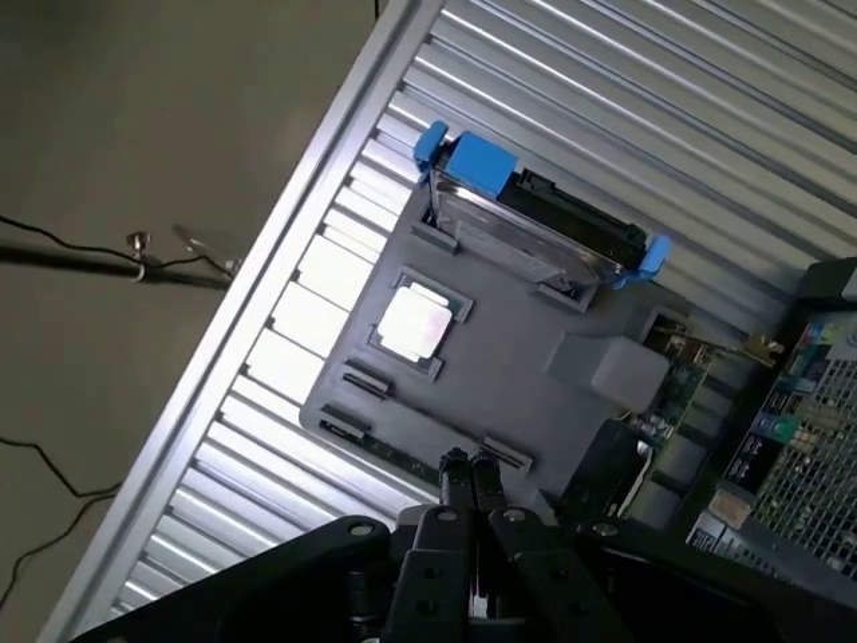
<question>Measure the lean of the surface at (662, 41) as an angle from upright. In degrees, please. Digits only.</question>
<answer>90</answer>
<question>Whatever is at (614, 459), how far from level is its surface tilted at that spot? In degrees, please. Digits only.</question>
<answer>81</answer>
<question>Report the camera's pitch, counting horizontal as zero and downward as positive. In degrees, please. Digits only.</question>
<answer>88</answer>
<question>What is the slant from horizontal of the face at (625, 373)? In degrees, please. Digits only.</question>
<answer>3</answer>
